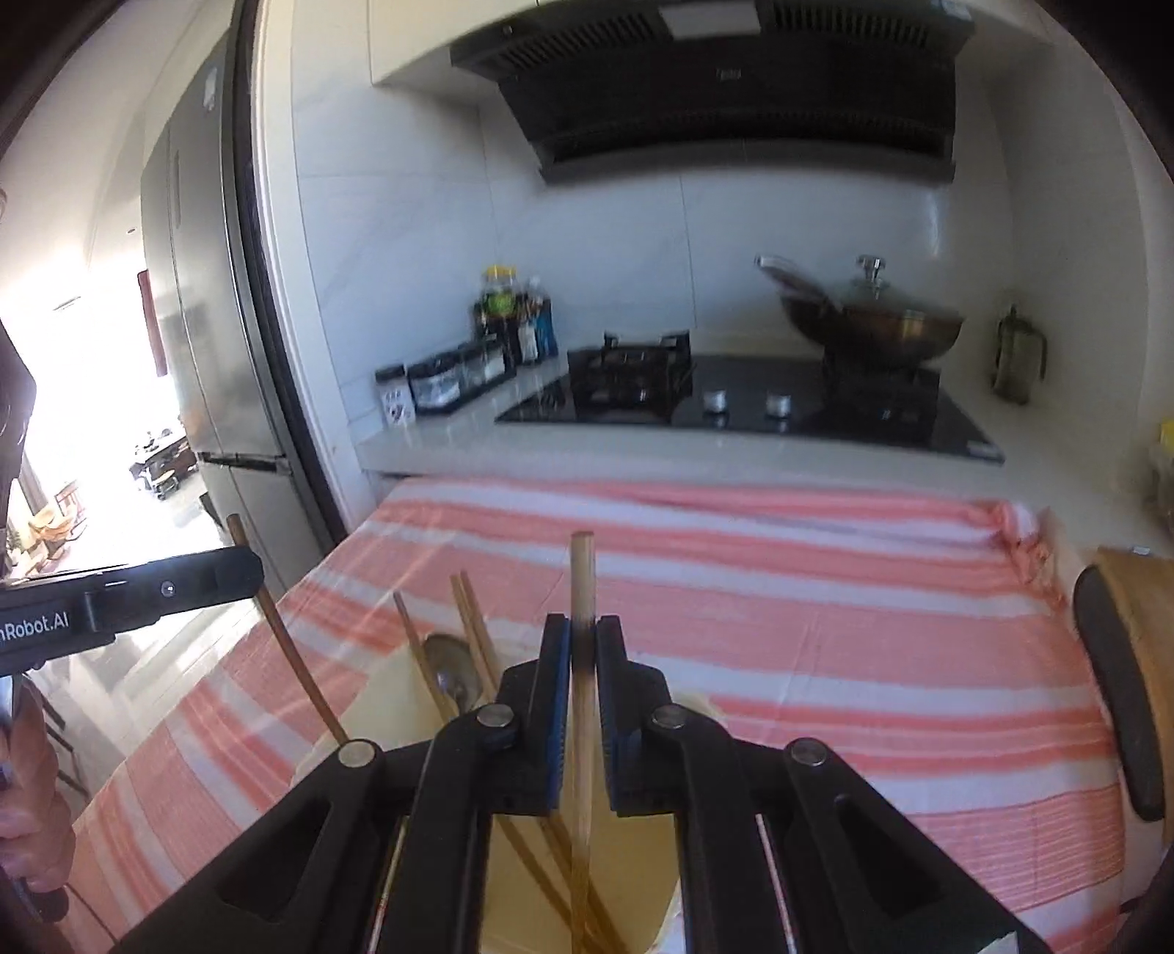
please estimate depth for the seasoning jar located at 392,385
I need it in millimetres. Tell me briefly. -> About 703 mm.
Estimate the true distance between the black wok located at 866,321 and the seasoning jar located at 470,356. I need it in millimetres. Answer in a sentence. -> I'd say 695 mm.
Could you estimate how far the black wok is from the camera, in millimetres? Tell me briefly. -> Roughly 462 mm from the viewpoint.
